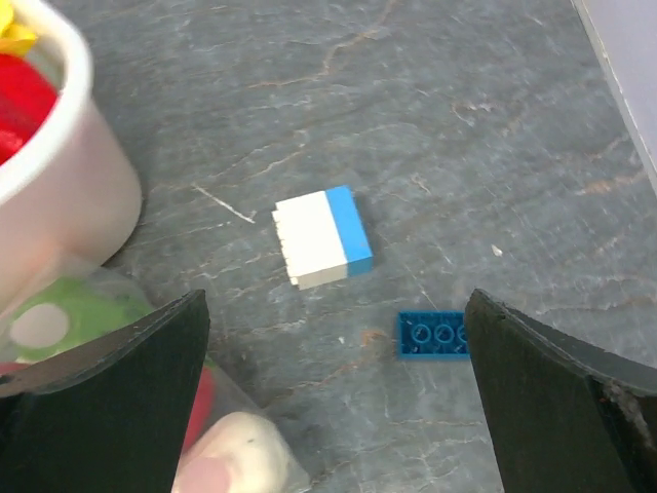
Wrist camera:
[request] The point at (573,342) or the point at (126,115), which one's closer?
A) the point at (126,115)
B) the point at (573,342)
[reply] B)
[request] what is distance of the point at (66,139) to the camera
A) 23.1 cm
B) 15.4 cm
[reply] A)
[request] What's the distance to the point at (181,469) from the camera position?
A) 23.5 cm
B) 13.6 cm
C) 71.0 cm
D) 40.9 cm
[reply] A)
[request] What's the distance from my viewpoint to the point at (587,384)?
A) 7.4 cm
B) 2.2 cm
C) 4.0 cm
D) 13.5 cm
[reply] A)
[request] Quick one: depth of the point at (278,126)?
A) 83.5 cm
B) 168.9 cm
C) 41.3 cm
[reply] C)
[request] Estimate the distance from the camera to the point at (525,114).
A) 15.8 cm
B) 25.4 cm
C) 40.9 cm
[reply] C)
